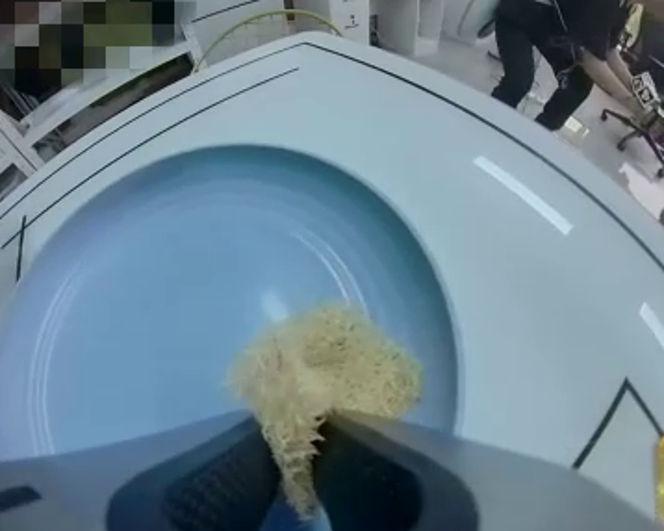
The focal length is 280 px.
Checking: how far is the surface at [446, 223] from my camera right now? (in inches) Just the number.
7

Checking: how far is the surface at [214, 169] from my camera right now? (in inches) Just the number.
6

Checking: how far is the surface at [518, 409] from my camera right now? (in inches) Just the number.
5

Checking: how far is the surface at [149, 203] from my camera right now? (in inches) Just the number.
6

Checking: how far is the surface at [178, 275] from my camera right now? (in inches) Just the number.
6

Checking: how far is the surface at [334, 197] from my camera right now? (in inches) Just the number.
6

